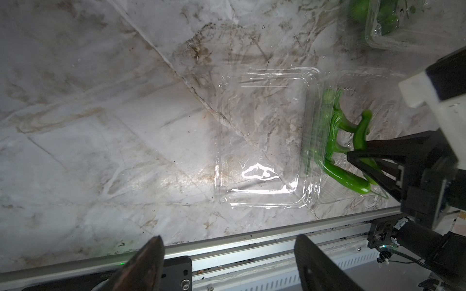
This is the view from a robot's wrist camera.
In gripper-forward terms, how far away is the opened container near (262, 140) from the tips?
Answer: 16.0 cm
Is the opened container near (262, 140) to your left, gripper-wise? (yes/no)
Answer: no
